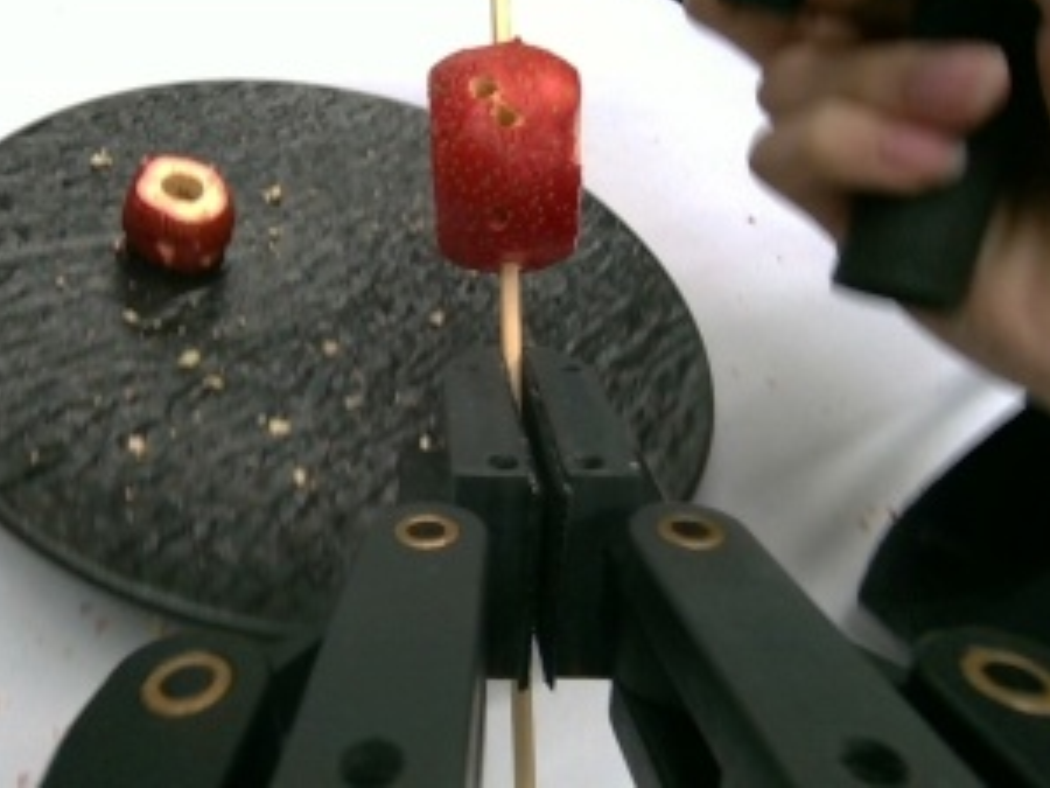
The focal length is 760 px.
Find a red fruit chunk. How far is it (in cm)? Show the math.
Location: (505, 85)
Edge pixels: (504, 43), (504, 264)
Span in the image = 264 - 43 = 221 px
True span: about 2.6 cm
Depth = focal length * true span / span in the image = 760 * 2.6 / 221 = 8.9 cm
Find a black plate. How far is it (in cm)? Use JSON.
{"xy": [127, 464], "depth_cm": 15.8}
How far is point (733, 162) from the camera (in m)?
0.370
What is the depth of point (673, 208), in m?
0.324
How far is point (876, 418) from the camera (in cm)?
25.6
